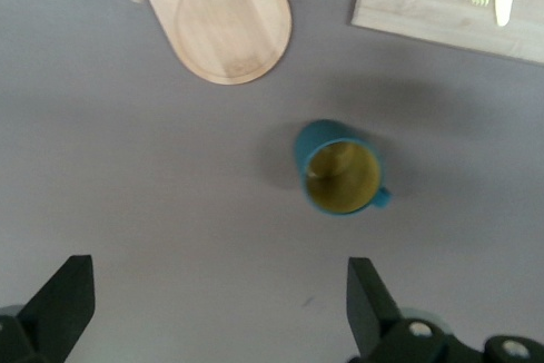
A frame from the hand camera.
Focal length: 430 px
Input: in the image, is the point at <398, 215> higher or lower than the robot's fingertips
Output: higher
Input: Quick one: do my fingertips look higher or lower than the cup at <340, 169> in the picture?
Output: lower
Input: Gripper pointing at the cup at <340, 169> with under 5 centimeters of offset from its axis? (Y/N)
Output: N
